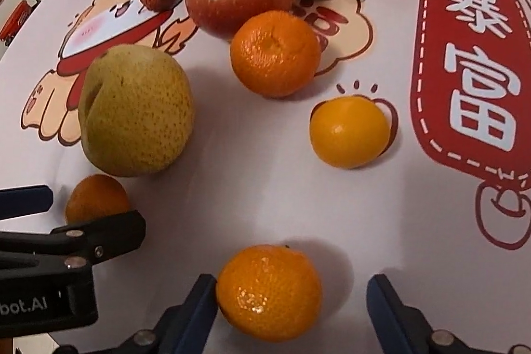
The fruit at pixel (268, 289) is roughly 3.9 centimeters across.
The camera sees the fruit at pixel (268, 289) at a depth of 9.6 centimeters.
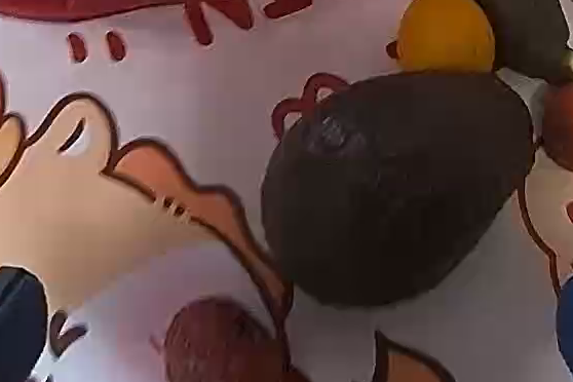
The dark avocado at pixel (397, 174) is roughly 7.4 centimeters across.
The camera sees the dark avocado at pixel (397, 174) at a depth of 14.4 centimeters.
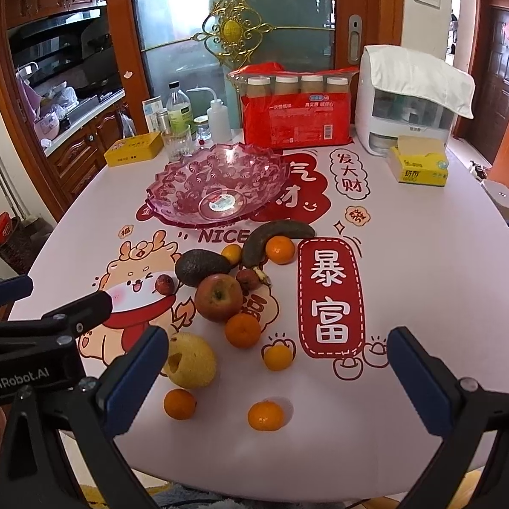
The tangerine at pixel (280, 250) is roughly 4.6 centimeters across.
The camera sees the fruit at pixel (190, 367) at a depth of 25.4 centimeters.
